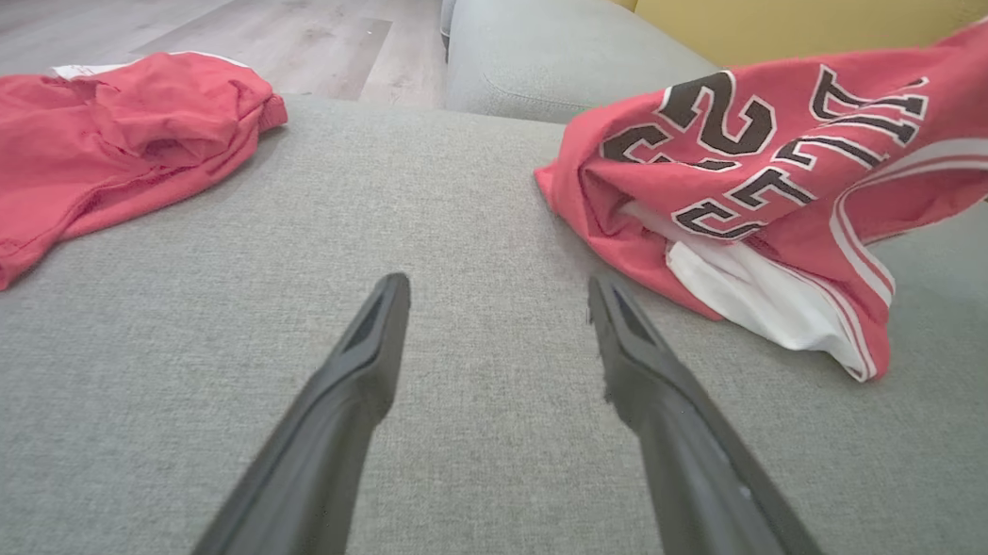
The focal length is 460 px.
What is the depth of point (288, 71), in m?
1.49
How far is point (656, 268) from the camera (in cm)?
26.2
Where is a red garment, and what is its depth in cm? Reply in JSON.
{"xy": [796, 157], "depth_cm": 23.4}
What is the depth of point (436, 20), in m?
2.42
